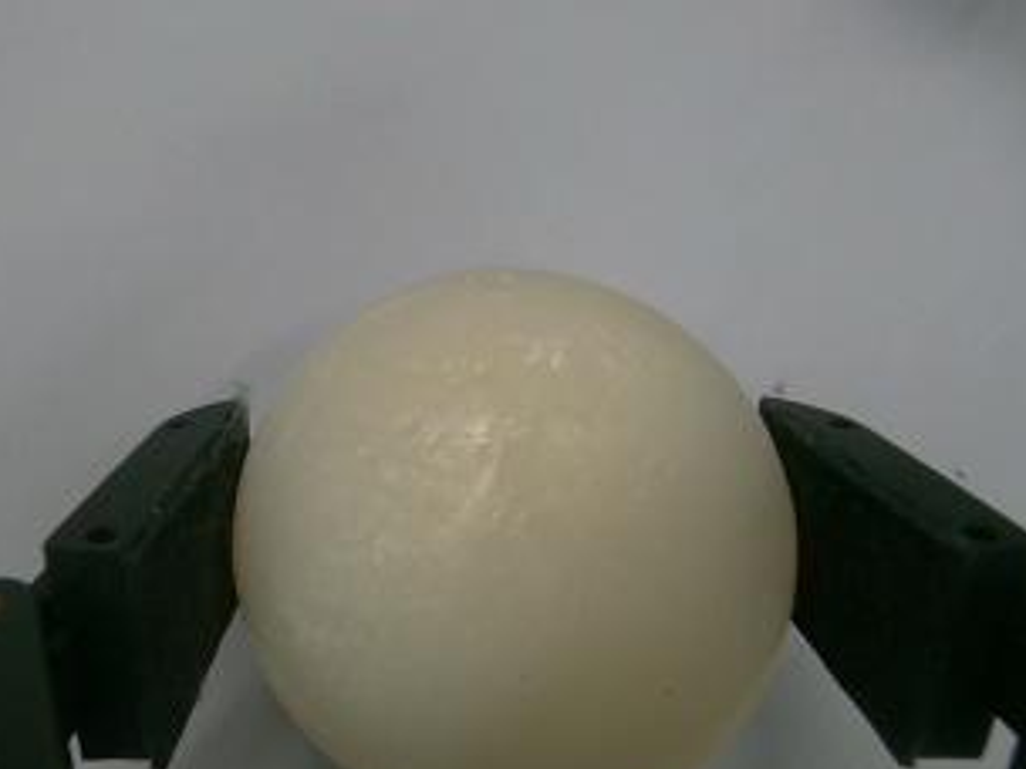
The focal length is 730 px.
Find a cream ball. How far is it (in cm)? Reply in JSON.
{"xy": [518, 507], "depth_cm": 7.2}
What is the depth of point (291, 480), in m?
0.079
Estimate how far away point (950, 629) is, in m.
0.065
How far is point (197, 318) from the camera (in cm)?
12.8
